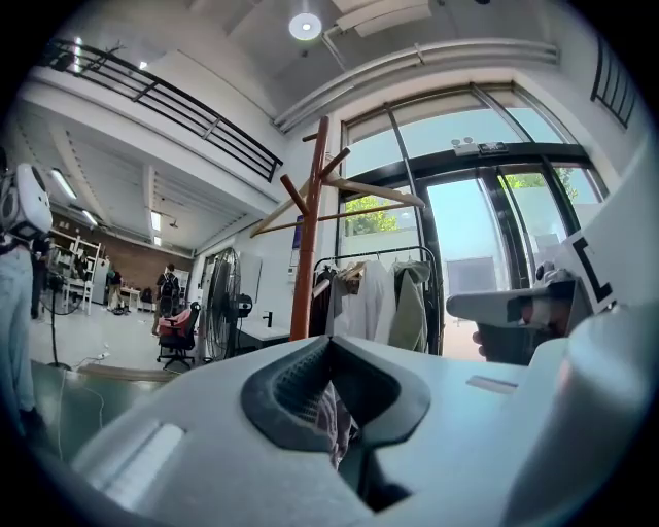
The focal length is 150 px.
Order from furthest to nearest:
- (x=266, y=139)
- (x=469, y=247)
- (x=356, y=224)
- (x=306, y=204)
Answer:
(x=266, y=139) > (x=356, y=224) > (x=469, y=247) > (x=306, y=204)

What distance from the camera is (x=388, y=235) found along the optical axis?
1.538m

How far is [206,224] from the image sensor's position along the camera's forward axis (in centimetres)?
300.2

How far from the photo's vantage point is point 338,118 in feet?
7.553

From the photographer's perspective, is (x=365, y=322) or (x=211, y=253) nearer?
(x=365, y=322)

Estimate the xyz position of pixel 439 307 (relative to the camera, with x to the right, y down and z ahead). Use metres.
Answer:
(0.689, 0.278, 0.837)

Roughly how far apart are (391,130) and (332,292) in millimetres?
2523

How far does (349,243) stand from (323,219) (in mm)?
1470

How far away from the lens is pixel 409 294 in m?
0.756

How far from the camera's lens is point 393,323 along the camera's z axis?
74.1cm

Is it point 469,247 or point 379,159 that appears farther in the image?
point 379,159

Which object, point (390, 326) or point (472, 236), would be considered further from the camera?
point (472, 236)

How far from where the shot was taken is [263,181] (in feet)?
6.709

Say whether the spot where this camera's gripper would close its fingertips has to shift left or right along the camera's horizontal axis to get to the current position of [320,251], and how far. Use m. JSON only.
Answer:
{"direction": "left", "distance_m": 0.093}

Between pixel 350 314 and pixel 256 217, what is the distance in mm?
2300

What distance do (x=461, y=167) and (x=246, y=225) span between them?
3.318 metres

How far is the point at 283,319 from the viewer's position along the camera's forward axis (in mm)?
1604

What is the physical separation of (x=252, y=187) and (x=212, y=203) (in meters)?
1.037

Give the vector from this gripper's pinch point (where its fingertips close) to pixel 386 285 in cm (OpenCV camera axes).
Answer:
(32.6, 7.8, 75.8)

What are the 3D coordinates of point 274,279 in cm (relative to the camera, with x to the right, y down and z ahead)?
(-67.7, 20.3, 185.3)

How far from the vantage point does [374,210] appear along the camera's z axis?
0.973 feet

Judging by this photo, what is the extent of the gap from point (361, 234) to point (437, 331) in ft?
4.030

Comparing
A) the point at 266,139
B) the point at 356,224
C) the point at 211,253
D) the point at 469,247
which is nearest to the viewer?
the point at 469,247

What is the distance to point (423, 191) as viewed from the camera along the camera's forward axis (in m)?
1.394

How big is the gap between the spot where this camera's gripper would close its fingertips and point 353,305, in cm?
91.5

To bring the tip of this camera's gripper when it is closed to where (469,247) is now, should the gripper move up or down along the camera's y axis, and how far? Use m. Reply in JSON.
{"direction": "up", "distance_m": 0.188}

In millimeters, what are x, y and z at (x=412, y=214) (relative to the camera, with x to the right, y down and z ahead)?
(845, -494, 1432)
